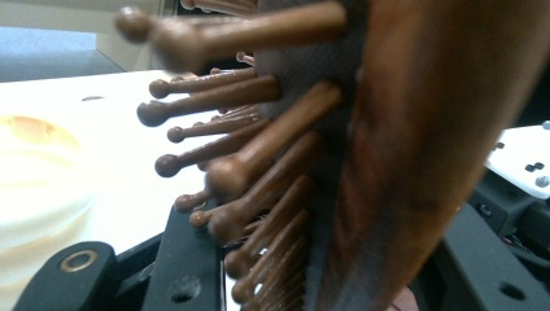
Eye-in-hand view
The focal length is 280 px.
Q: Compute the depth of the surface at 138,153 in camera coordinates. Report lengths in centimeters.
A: 34.5 centimeters.
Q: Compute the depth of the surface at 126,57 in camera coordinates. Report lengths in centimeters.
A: 160.6 centimeters.
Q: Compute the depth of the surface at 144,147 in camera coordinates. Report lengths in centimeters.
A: 35.8 centimeters.
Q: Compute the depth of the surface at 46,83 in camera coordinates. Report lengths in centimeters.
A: 39.0 centimeters.
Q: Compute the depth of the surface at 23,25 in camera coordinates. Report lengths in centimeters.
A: 118.8 centimeters.
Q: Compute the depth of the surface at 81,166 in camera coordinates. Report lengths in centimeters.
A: 17.3 centimeters.
